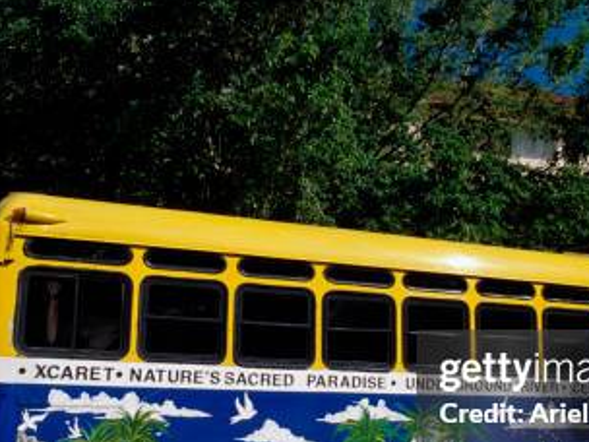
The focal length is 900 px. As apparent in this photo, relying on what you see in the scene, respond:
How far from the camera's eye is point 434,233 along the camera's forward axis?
1351cm

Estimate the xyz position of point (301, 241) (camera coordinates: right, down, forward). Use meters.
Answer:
(0.06, 0.17, 7.34)

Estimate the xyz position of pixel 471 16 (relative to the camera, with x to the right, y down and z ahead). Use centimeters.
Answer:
(319, -367, 1634)

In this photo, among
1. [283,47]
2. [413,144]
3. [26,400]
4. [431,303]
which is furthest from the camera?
[413,144]

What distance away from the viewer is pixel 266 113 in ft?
37.0

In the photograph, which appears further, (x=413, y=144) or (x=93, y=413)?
(x=413, y=144)

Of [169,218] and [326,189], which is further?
[326,189]

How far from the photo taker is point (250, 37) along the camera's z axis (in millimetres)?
11977

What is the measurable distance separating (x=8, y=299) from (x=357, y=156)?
6803mm

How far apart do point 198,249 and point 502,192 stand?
900 centimetres

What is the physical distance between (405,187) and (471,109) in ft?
13.1

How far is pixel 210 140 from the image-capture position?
12.1 m

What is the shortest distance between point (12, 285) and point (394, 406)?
10.5 ft

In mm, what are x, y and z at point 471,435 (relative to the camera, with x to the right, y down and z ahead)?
(1534, 1852, 7708)

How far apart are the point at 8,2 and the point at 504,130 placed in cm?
894

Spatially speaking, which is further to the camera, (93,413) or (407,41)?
(407,41)

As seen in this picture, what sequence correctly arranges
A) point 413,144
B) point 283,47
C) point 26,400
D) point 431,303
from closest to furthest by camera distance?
point 26,400 → point 431,303 → point 283,47 → point 413,144

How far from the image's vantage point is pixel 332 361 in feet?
23.7

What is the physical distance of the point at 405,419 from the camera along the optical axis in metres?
7.45

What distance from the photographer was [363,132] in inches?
573

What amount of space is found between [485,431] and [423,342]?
1004 millimetres

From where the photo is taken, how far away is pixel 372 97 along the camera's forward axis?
15332 millimetres

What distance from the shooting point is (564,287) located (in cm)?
832
